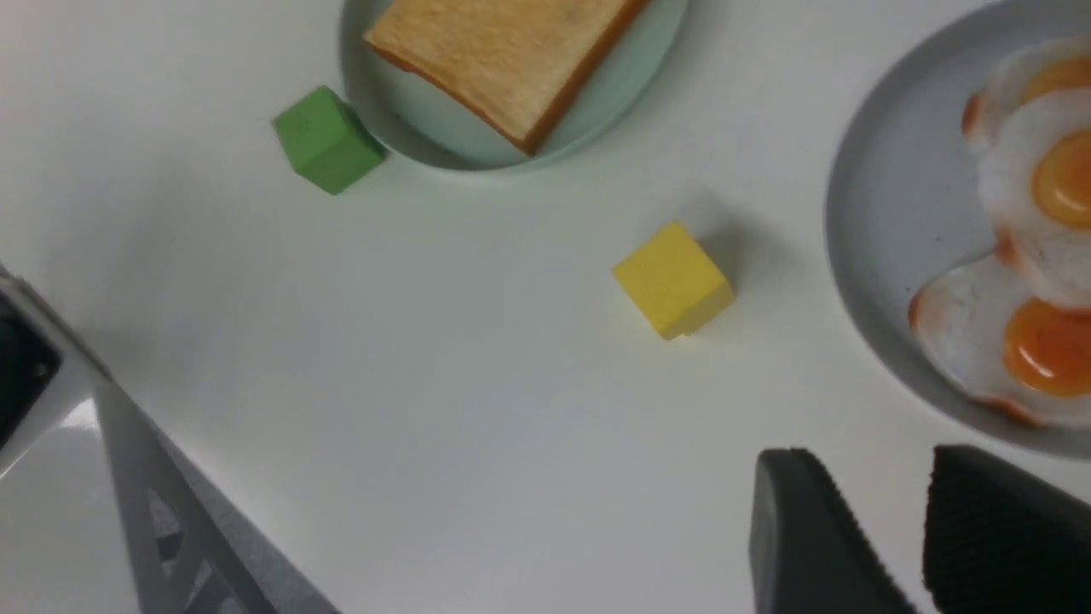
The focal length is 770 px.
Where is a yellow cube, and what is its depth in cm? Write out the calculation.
Pixel: (672, 280)
Edges: (643, 245), (705, 322)
Size in the image = sqrt((705 - 643)^2 + (322 - 245)^2) = 99 px
True size: about 4.3 cm
Distance from the camera = focal length * true size / size in the image = 770 * 4.3 / 99 = 33.4 cm
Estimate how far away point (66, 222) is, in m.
0.472
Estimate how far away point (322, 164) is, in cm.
38.7
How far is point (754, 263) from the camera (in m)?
0.337
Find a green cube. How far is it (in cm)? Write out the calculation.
Pixel: (331, 150)
Edges: (293, 169), (356, 117)
Size in the image = sqrt((356 - 293)^2 + (169 - 117)^2) = 82 px
True size: about 4.0 cm
Distance from the camera = focal length * true size / size in the image = 770 * 4.0 / 82 = 37.6 cm
